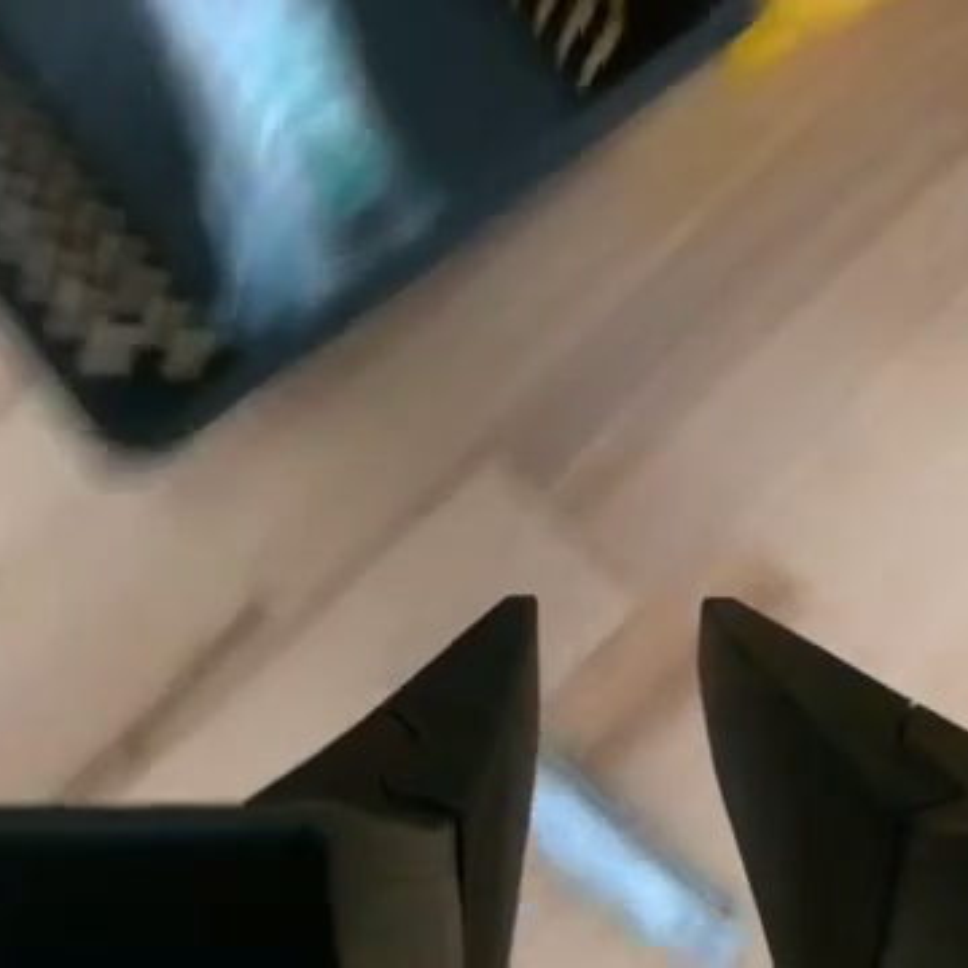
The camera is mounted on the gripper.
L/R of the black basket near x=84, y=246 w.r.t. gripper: left
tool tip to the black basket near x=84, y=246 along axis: 46 mm
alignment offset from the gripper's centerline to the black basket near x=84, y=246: left: 84 mm / up: 45 mm
